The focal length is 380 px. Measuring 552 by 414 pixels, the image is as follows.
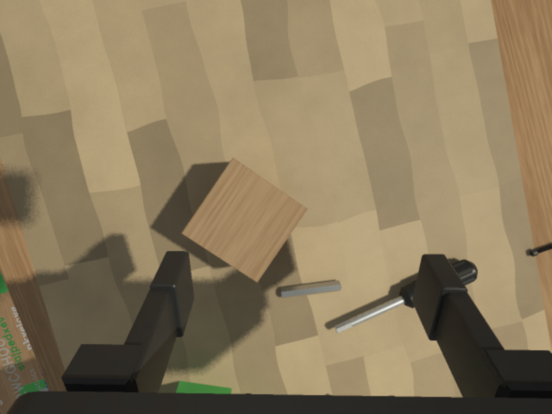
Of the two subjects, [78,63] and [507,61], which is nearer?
[78,63]

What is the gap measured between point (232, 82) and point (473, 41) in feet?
0.495

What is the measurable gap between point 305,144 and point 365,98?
0.151 ft

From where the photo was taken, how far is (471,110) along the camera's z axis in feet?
0.788

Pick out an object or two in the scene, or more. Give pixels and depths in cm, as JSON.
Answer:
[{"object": "block", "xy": [244, 220], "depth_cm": 18.9}, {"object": "screwdriver", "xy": [406, 296], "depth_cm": 23.3}, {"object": "bolt", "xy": [539, 250], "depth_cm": 24.8}]

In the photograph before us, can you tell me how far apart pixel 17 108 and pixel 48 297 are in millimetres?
111

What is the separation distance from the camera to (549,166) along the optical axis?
248mm

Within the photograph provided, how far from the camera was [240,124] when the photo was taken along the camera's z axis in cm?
22.9

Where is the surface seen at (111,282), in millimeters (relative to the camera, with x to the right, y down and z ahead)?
(-99, 45, 230)

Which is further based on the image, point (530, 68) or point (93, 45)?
point (530, 68)

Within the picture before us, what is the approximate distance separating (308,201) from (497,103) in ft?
0.442

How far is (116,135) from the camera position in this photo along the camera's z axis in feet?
0.734

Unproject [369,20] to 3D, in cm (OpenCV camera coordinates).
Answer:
(5.6, -11.3, 23.1)

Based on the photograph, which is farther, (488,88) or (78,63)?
(488,88)

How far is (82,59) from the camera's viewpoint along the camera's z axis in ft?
0.718

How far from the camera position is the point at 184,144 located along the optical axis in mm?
227

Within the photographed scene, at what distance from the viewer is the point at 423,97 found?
0.778ft

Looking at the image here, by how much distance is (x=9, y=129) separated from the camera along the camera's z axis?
8.61 inches
